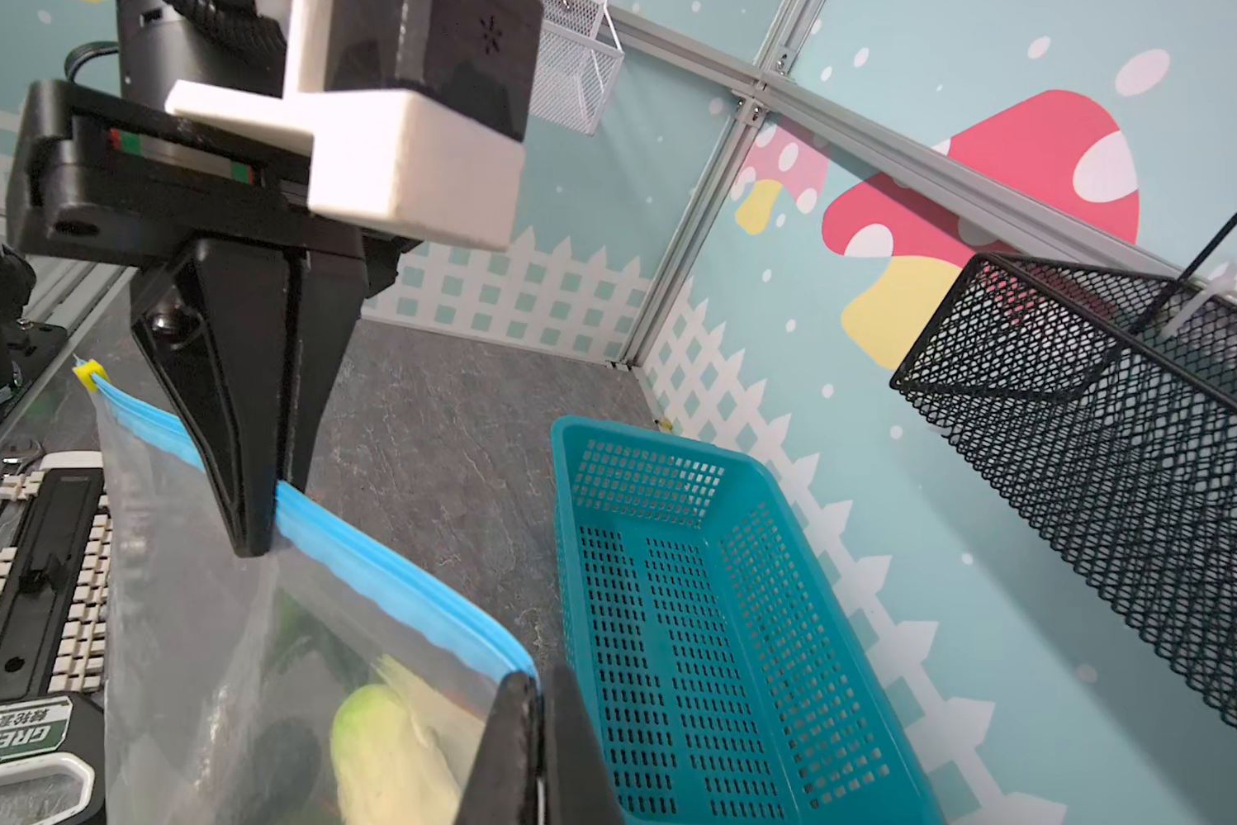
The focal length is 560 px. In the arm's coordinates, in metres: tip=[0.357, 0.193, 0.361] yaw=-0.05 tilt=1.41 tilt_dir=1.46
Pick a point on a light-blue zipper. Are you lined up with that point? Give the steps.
Light-blue zipper: at (407, 592)
Spot straight below the gripper: below the picture
Gap right in the picture ≈ -0.023 m
Gap up in the picture ≈ 0.025 m
Picture right, in the arm's axes = (cos(yaw), sin(yaw)) = (cos(-0.05), sin(-0.05)) = (0.999, -0.050)
Picture up, in the arm's axes = (-sin(yaw), cos(yaw)) = (0.050, 0.999)
Move = gap right × picture right + gap up × picture up = -0.023 × (0.999, -0.050) + 0.025 × (0.050, 0.999) = (-0.022, 0.026) m
Goal = tip + move = (0.357, 0.193) + (-0.022, 0.026) = (0.335, 0.219) m
Length of the move = √((-0.022)² + 0.026²) = 0.034 m
Lined up (within 0.02 m)? 0.034 ≥ 0.02, so no
